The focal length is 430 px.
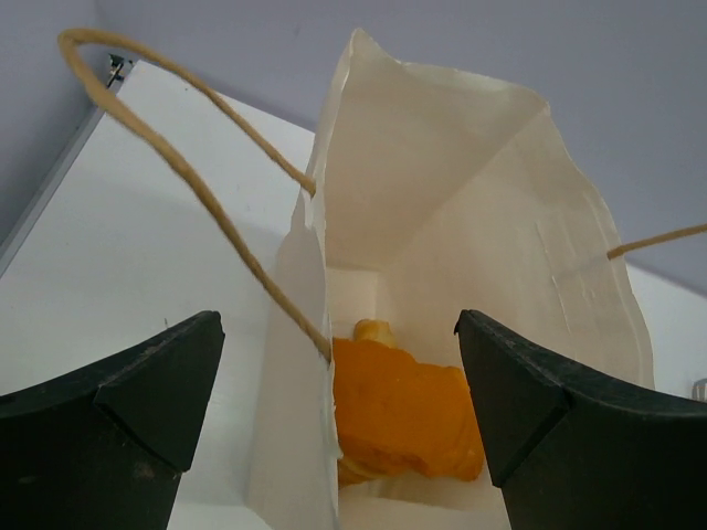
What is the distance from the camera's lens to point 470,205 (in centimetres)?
32.7

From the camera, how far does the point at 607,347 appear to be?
22.5 centimetres

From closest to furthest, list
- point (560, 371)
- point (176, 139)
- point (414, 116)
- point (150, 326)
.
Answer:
1. point (560, 371)
2. point (414, 116)
3. point (150, 326)
4. point (176, 139)

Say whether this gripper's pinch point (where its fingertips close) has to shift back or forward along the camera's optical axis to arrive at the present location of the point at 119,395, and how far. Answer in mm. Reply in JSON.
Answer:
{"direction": "back", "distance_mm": 62}

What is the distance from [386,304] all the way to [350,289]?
45 millimetres

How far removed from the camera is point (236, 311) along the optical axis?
454 millimetres

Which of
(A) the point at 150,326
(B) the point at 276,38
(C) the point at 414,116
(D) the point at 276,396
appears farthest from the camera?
(B) the point at 276,38

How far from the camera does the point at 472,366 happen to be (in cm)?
13.6

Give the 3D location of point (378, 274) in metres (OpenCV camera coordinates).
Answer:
(0.026, 0.004, 0.511)

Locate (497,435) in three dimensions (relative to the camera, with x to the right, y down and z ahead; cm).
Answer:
(3.7, 4.3, 11.3)

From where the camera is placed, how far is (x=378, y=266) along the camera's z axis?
500 millimetres

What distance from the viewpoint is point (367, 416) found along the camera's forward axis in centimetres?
32.0

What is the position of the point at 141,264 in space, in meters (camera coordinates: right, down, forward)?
(-0.219, -0.007, 0.438)

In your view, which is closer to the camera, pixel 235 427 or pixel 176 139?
pixel 235 427

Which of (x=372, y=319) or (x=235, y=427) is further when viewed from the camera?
(x=372, y=319)

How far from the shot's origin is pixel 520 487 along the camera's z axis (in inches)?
3.86

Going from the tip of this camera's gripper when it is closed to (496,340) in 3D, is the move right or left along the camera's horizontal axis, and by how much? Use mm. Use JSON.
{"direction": "right", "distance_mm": 43}

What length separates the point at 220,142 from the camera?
515 mm

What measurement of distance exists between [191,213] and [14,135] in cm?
17.1

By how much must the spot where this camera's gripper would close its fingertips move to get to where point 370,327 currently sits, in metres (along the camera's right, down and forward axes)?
(0.020, 0.042, 0.298)

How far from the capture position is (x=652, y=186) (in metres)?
0.526

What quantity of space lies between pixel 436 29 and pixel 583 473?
429mm

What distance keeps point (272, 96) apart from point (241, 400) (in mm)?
364

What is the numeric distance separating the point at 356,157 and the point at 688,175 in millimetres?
433

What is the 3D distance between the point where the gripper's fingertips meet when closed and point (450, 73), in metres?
0.153

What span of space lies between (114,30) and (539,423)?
600 millimetres

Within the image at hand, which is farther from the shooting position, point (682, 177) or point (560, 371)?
point (682, 177)
